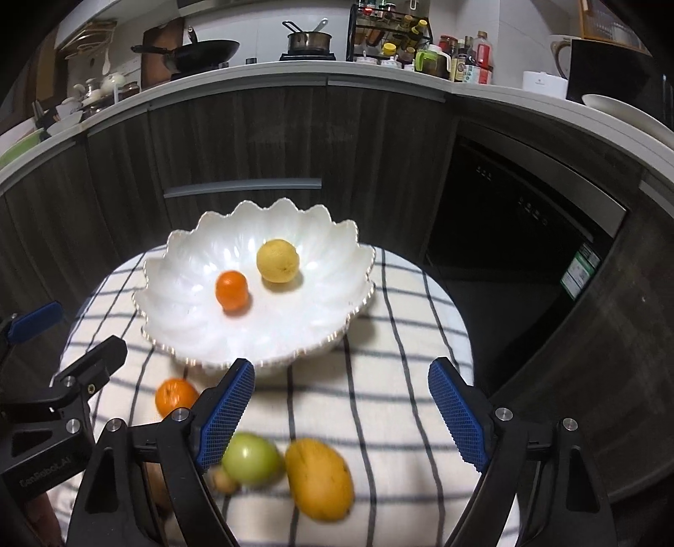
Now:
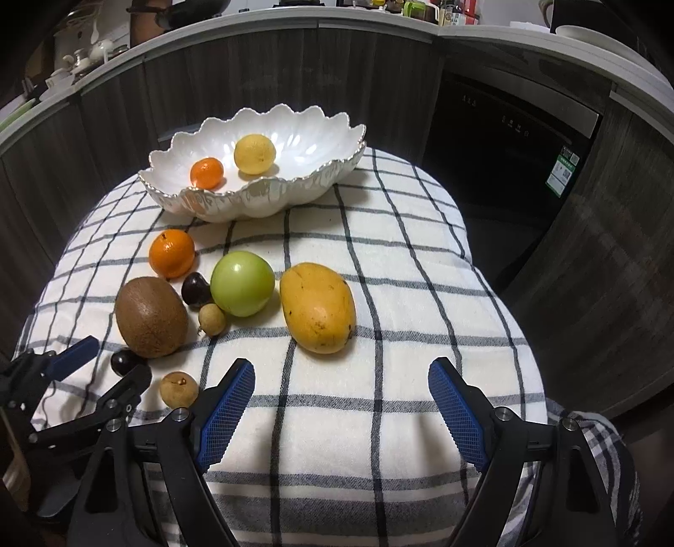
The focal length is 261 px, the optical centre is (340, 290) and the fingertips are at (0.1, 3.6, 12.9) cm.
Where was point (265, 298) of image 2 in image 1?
[272, 476]
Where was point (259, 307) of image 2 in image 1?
[267, 480]
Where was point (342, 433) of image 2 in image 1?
out of view
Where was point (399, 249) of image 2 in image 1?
[402, 405]
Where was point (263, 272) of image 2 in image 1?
[269, 459]
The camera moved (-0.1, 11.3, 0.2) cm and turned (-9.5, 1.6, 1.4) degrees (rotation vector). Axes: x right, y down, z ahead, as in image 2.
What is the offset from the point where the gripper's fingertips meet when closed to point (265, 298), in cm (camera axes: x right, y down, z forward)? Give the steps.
Match in image 1: (272, 476)
Lens distortion: too large to triangulate
Estimated depth ≈ 17.8 cm
Right of the camera ≈ -5.3 cm
Down from the camera ≈ 0.6 cm
From the fingertips = (right, down, depth) - fingertips = (-5.3, 0.6, 17.8) - (0.1, 3.6, 12.9) = (-5.4, -3.0, 4.9) cm
If I closed now, would that point be between the fingertips? no
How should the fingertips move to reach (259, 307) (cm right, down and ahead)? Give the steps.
Match in image 1: (267, 480)
Lens distortion: too large to triangulate
Estimated depth ≈ 17.8 cm
Right of the camera ≈ -5.8 cm
Down from the camera ≈ 1.2 cm
From the fingertips = (right, down, depth) - fingertips = (-5.8, 1.2, 17.8) - (0.1, 3.6, 12.9) = (-5.9, -2.4, 4.9) cm
If I closed now, would that point be between the fingertips? no
